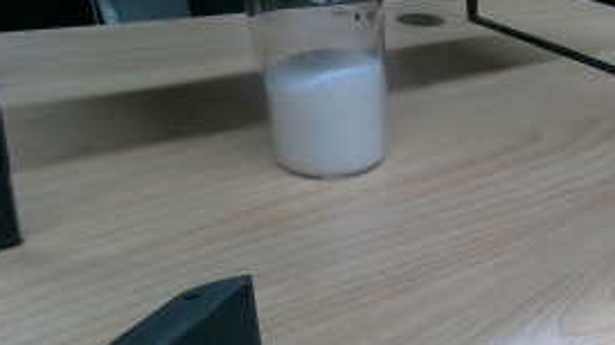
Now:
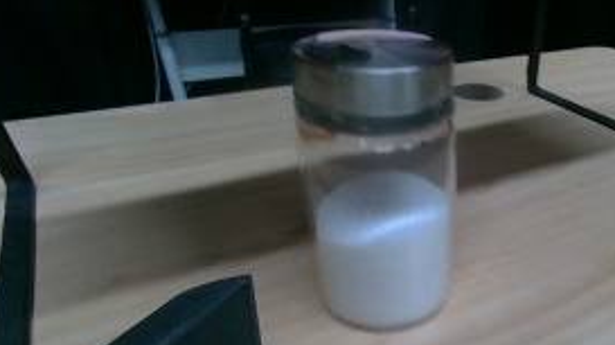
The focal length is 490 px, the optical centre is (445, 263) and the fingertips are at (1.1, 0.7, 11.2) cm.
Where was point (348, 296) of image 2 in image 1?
[297, 147]
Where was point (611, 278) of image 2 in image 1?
[528, 146]
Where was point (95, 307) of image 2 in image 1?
[68, 166]
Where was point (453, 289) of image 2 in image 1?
[390, 153]
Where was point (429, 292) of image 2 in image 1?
[366, 141]
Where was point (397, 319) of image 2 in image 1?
[339, 167]
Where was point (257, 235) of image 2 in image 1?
[216, 119]
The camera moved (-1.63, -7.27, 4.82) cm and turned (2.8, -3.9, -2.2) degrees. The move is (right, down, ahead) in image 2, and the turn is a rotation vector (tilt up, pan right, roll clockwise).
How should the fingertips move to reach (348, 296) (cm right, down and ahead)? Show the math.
In image 1: (297, 147)
Lens distortion: small
Corrected for the turn = (297, 147) rotated by (-2.8, 3.9, 2.2) degrees = (338, 169)
Disparity in y = 169 - 296 = -127 px
Pixels from centre = 169 - 263 = -94 px
Depth = (focal length × move down - pixels from centre × move ahead) / disparity = (490 × (-7.27) - (-94) × 4.82) / (-127) = (-3562.3 - (-453.08)) / (-127) = -3109.22 / (-127) = 24.5 cm
Right of the camera = (x - centre x) × depth / focal length = (348 - 445) × 24.5 / 490 = -4.8 cm
Down from the camera = (y - centre y) × depth / focal length = (296 - 263) × 24.5 / 490 = 1.6 cm
From the fingertips = (right, down, depth) - fingertips = (-4.8, 1.6, 24.5) - (1.1, 0.7, 11.2) = (-5.9, 0.9, 13.3) cm
Is that point where the fingertips would close? no
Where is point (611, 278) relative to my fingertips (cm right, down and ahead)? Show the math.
In image 1: (528, 146)
Lens distortion: small
Corrected for the turn = (528, 146) rotated by (-2.8, 3.9, 2.2) degrees = (566, 173)
Disparity in y = 173 - 278 = -105 px
Pixels from centre = 173 - 263 = -90 px
Depth = (focal length × move down - pixels from centre × move ahead) / disparity = (490 × (-7.27) - (-90) × 4.82) / (-105) = (-3562.3 - (-433.8)) / (-105) = -3128.5 / (-105) = 29.8 cm
Right of the camera = (x - centre x) × depth / focal length = (611 - 445) × 29.8 / 490 = 10.1 cm
Down from the camera = (y - centre y) × depth / focal length = (278 - 263) × 29.8 / 490 = 0.9 cm
From the fingertips = (right, down, depth) - fingertips = (10.1, 0.9, 29.8) - (1.1, 0.7, 11.2) = (9.0, 0.2, 18.6) cm
Is that point where the fingertips would close? no
